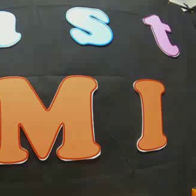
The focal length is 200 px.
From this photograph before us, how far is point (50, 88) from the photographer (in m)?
0.67

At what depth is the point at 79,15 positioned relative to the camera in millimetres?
809

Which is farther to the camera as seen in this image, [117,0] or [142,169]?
[117,0]

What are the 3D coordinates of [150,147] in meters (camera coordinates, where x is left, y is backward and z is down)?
(-0.232, -0.780, 0.216)

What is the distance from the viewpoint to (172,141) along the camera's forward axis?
2.768 feet

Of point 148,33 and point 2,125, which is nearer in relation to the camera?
point 2,125

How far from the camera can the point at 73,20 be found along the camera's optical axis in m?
0.79

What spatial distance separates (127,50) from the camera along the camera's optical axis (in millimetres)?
853

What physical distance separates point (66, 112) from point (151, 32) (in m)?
0.68

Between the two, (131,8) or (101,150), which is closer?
(101,150)

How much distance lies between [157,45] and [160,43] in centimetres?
4.3

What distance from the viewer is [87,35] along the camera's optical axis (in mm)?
789

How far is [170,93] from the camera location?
2.941 feet

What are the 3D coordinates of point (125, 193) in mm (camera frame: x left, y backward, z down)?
(-147, -706, 425)

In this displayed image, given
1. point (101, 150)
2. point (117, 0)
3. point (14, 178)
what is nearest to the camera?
point (14, 178)

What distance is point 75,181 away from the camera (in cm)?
63.8

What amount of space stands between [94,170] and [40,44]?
0.58 m

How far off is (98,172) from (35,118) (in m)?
0.33

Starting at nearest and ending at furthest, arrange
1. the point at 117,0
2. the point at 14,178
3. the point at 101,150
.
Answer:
1. the point at 14,178
2. the point at 101,150
3. the point at 117,0

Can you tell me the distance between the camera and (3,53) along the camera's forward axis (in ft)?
2.10

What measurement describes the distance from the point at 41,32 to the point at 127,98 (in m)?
0.45

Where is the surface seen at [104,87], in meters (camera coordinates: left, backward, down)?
(-0.028, -0.753, -0.046)

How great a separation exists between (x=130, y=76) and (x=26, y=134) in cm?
50.1
